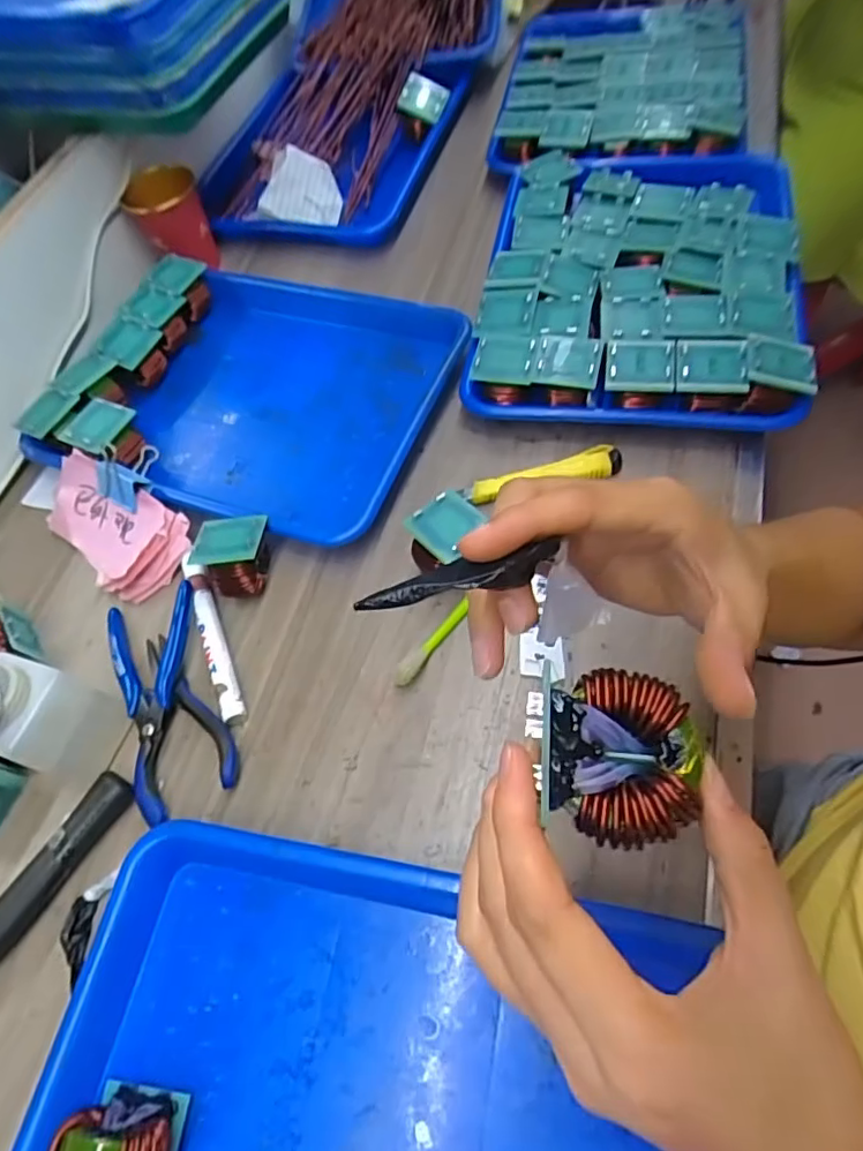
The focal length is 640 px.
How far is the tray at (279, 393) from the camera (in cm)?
52.7
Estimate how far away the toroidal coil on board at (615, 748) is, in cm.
17.9
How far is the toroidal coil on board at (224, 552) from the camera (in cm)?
44.5
